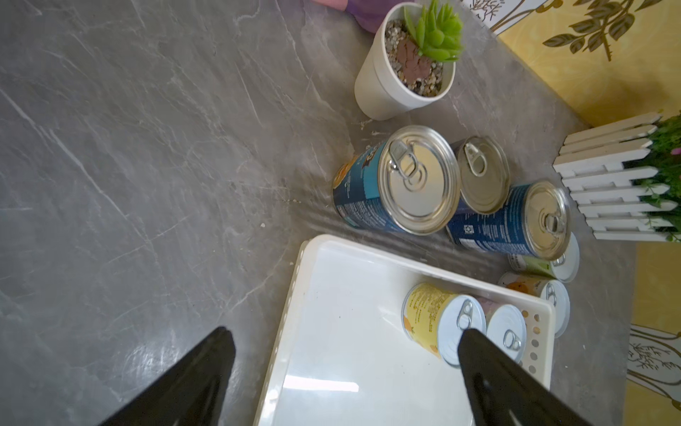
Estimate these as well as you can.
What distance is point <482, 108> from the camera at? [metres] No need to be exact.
0.40m
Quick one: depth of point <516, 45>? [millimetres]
452mm
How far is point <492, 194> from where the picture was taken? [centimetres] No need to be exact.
24cm
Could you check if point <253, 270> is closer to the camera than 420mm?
yes
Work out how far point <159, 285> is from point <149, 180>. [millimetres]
91mm
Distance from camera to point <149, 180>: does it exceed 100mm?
yes
